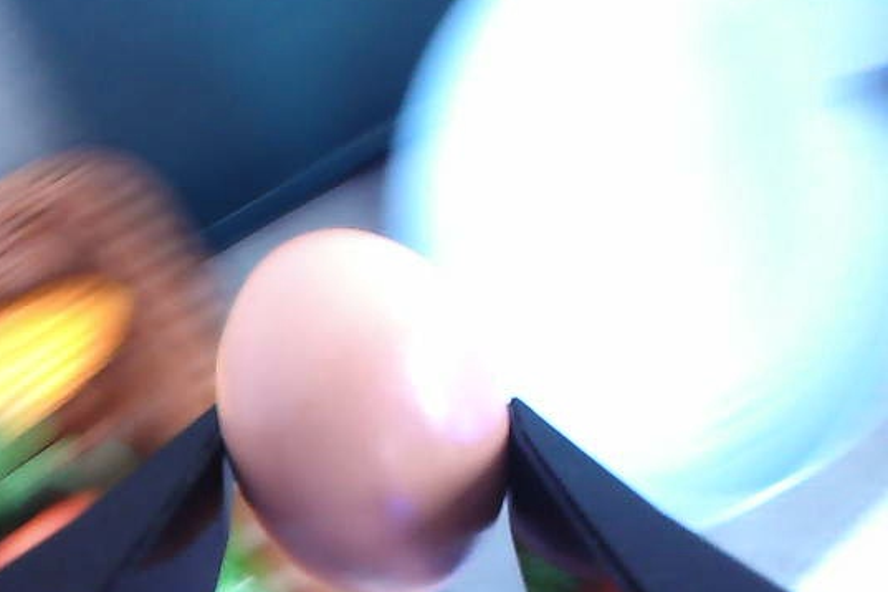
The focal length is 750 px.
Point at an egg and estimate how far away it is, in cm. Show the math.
Pixel: (364, 420)
Edges: (276, 248), (442, 579)
Size in pixels = sqrt((442 - 276)^2 + (579 - 248)^2) = 370 px
Physical size ≈ 5.4 cm
Distance from the camera = focal length * physical size / size in pixels = 750 * 5.4 / 370 = 10.9 cm
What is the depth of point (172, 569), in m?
0.090
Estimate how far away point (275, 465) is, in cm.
10.3
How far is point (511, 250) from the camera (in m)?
0.233
